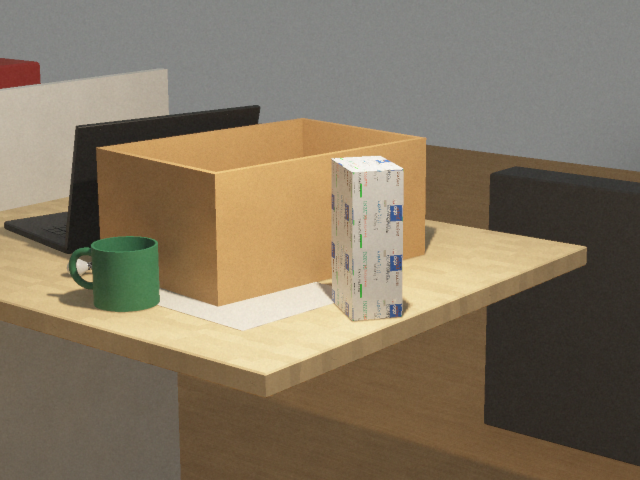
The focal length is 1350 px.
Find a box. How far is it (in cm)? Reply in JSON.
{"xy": [367, 237], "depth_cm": 162.0}
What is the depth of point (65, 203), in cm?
230.6
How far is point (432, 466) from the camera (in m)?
3.042
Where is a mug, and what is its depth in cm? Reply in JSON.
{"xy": [121, 273], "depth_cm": 167.1}
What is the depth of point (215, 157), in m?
1.980
